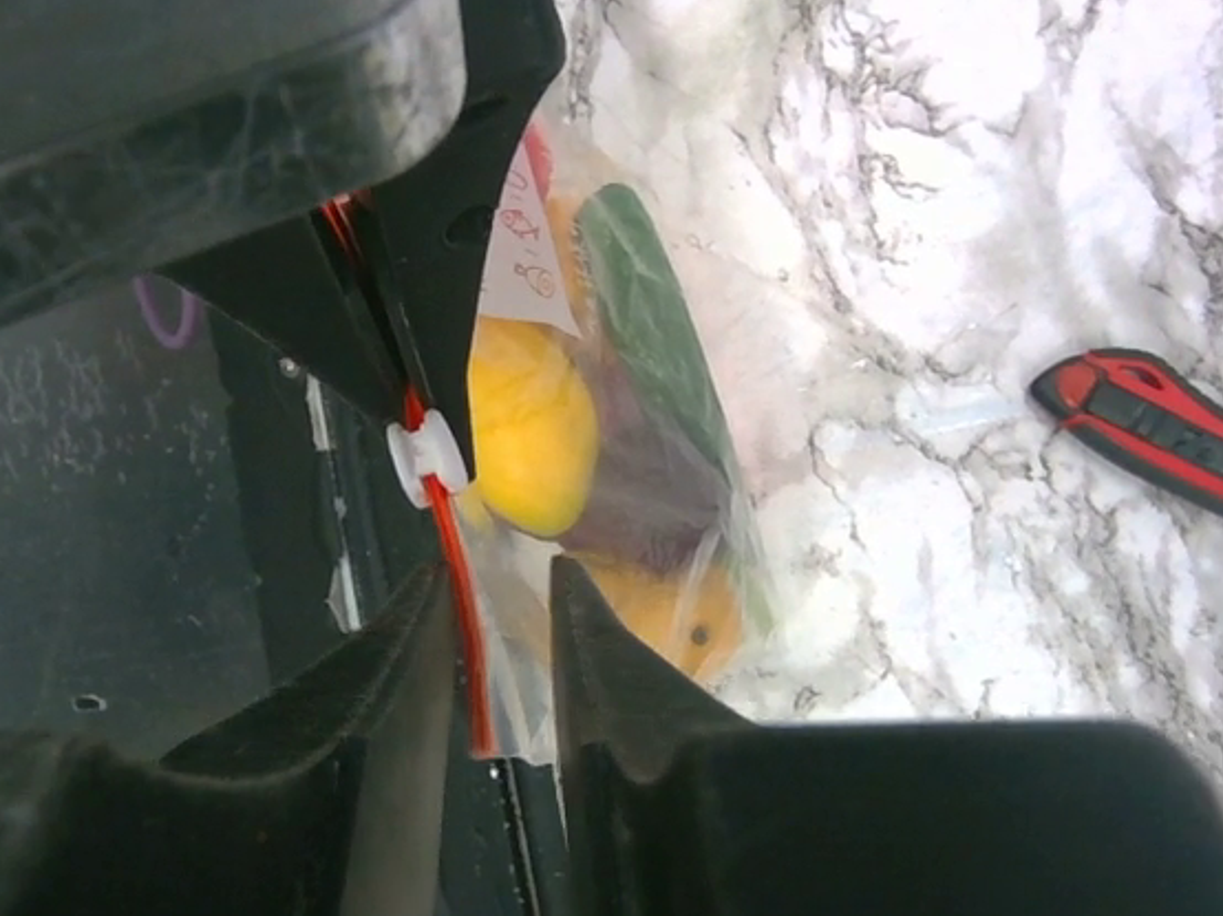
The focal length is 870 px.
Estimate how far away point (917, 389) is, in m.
0.364
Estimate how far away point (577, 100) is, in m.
0.418
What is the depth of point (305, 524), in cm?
46.5
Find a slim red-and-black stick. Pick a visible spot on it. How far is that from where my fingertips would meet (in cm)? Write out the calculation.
Where the fingertips would meet: pixel (500, 574), depth: about 14.9 cm
Slim red-and-black stick: pixel (1149, 422), depth: about 31.8 cm
Ahead = object depth - fingertip depth = 31.8 - 14.9 = 16.9 cm
Right of the fingertips: about 23.4 cm
Down from the fingertips: about -3.3 cm
Distance = sqrt(ahead^2 + right^2 + down^2) = sqrt(16.9^2 + 23.4^2 + (-3.3)^2) = 29.1 cm
